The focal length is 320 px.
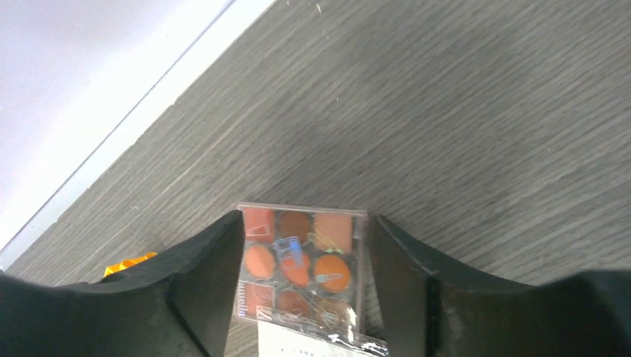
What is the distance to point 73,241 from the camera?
242 millimetres

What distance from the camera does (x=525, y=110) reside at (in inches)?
4.99

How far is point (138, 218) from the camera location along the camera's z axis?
21.3 cm

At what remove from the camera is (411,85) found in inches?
5.63

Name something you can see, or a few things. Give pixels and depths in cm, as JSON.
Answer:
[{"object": "grey wood-grain table", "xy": [484, 134], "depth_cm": 13.3}]

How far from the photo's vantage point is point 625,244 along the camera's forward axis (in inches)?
4.59

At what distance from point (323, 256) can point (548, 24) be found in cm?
13.5

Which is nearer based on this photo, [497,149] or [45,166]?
[497,149]

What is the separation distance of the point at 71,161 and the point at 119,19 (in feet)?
0.388

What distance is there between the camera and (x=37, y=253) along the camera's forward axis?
0.854ft

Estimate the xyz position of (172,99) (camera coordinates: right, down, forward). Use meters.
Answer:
(-0.086, -0.051, 0.198)

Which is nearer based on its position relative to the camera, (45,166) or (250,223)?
(250,223)

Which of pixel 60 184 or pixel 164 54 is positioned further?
pixel 60 184

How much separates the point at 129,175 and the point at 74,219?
71 mm

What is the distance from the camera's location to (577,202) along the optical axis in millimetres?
121

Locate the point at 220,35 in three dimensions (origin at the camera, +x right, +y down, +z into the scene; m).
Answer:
(-0.052, -0.084, 0.182)

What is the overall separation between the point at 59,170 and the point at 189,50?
0.140 meters

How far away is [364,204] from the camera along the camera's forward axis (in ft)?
0.504
